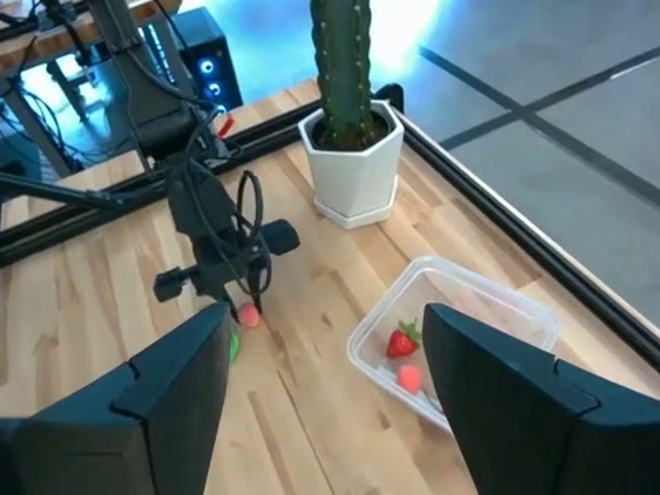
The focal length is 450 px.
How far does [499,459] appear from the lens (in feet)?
0.26

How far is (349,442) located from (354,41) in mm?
434

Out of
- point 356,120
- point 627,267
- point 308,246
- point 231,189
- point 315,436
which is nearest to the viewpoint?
point 315,436

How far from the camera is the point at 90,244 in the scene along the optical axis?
0.73m

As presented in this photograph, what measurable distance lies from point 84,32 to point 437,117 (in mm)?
1582

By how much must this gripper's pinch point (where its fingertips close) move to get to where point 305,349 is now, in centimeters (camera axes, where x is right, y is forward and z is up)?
(-3.3, 44.5, -10.8)

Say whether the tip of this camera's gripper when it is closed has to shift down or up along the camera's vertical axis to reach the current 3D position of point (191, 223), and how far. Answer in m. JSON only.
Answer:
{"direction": "up", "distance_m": 0.042}

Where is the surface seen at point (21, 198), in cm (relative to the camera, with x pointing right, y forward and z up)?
(-59.6, 81.8, 9.4)

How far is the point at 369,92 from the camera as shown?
1.853 feet

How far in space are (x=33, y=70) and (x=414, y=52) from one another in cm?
220.0

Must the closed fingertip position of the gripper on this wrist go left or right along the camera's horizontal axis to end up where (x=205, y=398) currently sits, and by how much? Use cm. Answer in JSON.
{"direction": "left", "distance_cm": 2.5}

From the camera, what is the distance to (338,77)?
1.739ft

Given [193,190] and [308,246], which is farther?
[308,246]

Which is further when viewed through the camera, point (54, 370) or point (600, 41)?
point (600, 41)

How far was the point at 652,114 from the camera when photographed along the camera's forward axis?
2058mm

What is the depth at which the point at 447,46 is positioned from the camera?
2676 mm

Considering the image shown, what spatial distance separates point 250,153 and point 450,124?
1.62m

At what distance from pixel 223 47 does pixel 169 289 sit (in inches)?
77.80

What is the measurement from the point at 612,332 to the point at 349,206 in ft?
1.15

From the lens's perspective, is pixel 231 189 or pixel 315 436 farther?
pixel 231 189

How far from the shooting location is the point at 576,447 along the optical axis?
2.43 inches

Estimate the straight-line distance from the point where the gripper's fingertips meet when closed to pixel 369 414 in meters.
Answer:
0.42

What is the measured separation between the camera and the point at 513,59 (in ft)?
8.17

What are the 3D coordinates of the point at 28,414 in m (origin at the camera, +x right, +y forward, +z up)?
(-0.384, 0.540, -0.213)

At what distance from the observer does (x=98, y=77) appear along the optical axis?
253.3cm

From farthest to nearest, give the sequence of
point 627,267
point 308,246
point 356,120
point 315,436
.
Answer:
point 627,267
point 308,246
point 356,120
point 315,436

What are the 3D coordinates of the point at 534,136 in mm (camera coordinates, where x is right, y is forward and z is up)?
(908, 2067, 496)
